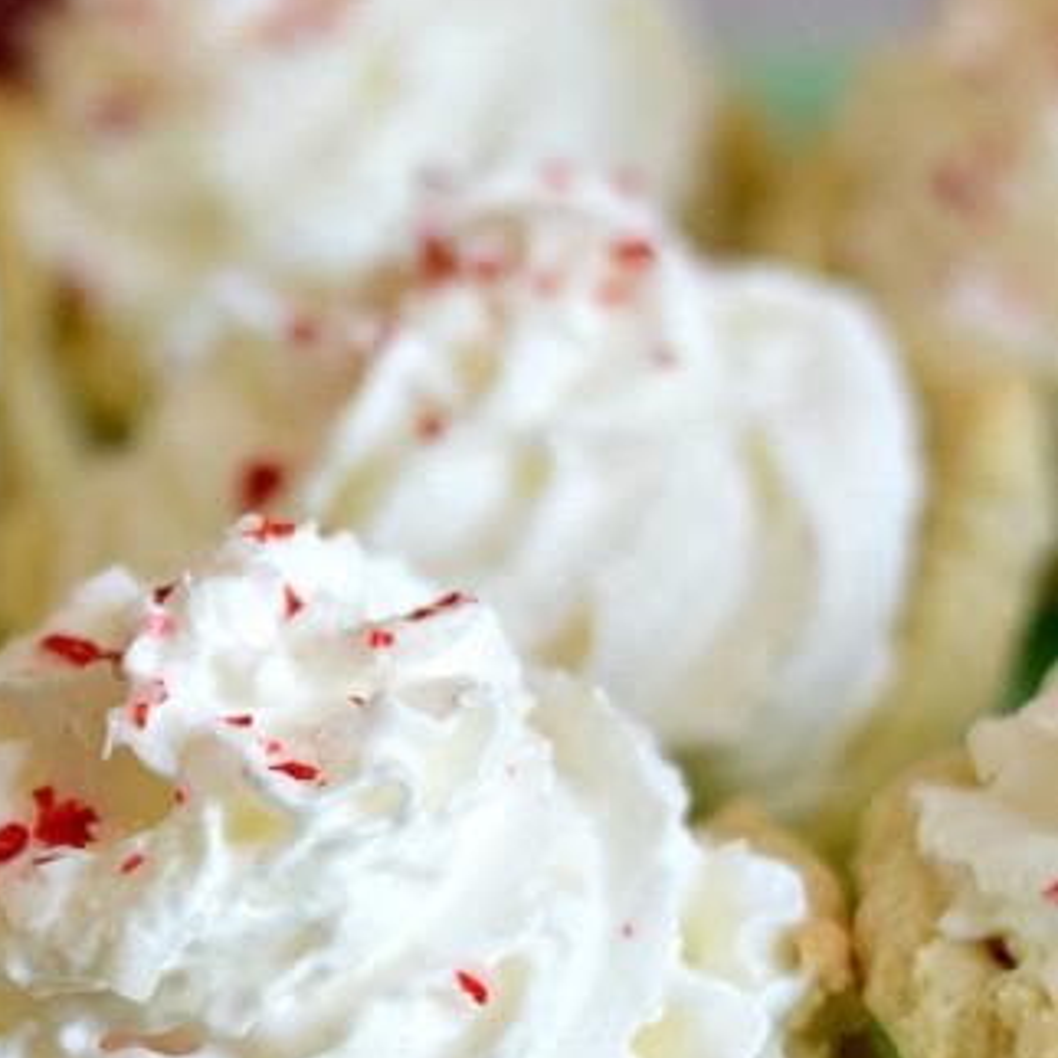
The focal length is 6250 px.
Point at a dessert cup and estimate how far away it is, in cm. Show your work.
Pixel: (555, 443)
Opposite edges: (1, 332), (1030, 584)
Apparent size = √((1030 - 1)² + (584 - 332)²) = 1059 px
Real size ≈ 6.9 cm
Distance = focal length · real size / apparent size = 6250 · 6.9 / 1059 = 40.7 cm
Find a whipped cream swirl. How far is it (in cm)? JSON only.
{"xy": [296, 971], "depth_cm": 35.2}
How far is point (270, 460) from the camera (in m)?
0.41
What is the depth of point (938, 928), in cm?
36.6
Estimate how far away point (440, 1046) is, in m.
0.35
